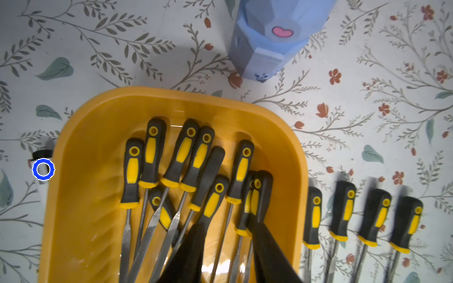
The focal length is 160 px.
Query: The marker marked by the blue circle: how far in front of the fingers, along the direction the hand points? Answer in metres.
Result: 0.052 m
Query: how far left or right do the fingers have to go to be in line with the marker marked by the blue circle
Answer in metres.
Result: left: 0.161 m
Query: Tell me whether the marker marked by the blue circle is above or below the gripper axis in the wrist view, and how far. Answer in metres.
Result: up: 0.005 m
